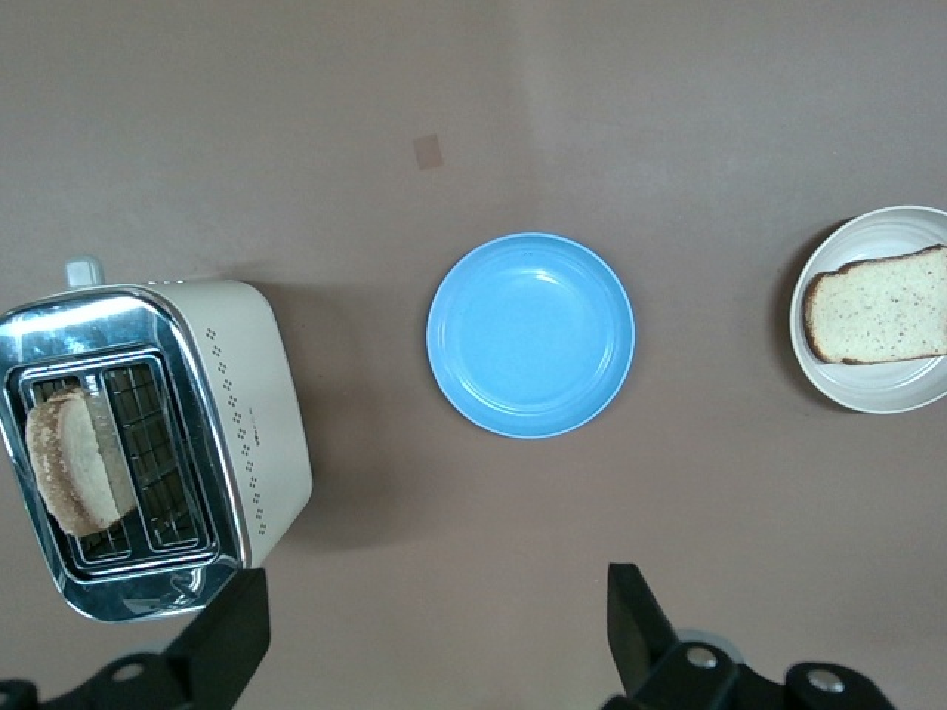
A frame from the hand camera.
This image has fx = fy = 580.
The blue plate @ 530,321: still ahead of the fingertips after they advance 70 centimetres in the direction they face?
nope
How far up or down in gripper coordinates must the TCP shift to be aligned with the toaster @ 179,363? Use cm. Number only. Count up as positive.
4.0
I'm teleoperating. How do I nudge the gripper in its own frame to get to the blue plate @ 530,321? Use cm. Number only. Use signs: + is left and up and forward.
-6.1, 6.6, 40.7
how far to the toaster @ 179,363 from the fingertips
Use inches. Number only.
12.3
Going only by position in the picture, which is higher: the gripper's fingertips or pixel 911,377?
pixel 911,377
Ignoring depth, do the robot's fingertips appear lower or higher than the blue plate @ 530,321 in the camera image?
lower
